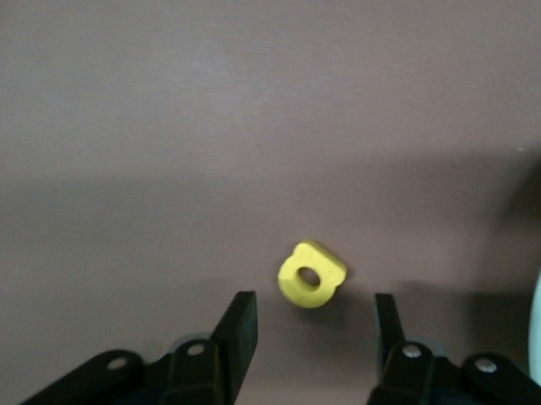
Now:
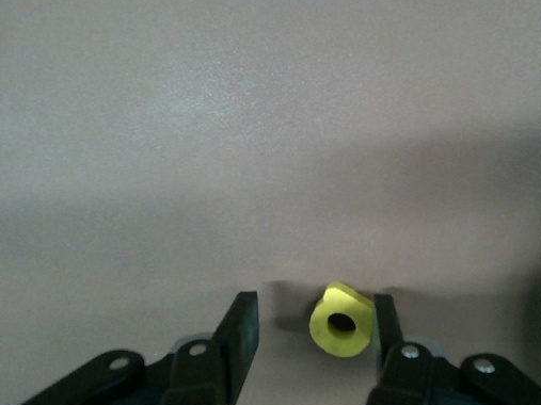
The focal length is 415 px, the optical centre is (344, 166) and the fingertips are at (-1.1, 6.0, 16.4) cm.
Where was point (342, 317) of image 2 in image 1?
[309, 271]
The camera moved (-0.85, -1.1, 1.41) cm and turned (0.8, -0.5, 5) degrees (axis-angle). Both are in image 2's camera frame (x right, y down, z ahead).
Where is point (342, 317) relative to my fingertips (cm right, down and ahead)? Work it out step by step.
In image 1: (309, 271)
Lens distortion: small
Corrected for the turn = (309, 271) rotated by (-0.8, 0.5, -5) degrees = (322, 280)
Disparity in y = 280 - 317 = -37 px
Pixels from centre = 280 - 166 = 114 px
Depth = (focal length * move down - pixels from centre * move ahead) / disparity = (415 * (-1.1) - 114 * 1.41) / (-37) = (-456.5 - 160.74) / (-37) = -617.24 / (-37) = 16.7 cm
Right of the camera = (x - centre x) * depth / focal length = (342 - 344) * 16.7 / 415 = -0.1 cm
Down from the camera = (y - centre y) * depth / focal length = (317 - 166) * 16.7 / 415 = 6.1 cm
Offset = (right, down, depth) - fingertips = (-0.1, 6.1, 16.7) - (-1.1, 6.0, 16.4) = (1.0, 0.1, 0.3) cm
Between the fingers? yes
